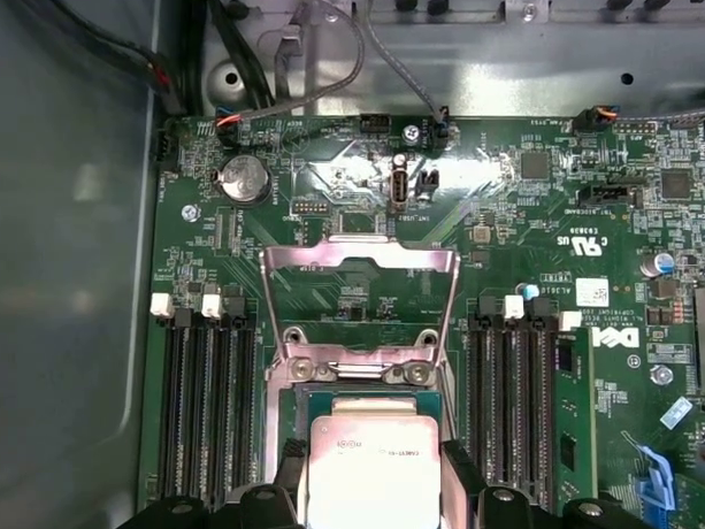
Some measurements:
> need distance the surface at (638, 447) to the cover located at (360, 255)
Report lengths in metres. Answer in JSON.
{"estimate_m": 0.139}
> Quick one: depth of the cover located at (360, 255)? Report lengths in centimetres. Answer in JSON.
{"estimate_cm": 13.9}
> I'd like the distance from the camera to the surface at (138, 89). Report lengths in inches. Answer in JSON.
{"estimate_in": 7.3}
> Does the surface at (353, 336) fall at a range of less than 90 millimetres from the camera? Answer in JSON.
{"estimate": false}
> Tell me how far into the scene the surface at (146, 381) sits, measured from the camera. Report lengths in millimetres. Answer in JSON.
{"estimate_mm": 187}
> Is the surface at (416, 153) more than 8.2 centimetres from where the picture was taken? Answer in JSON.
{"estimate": true}
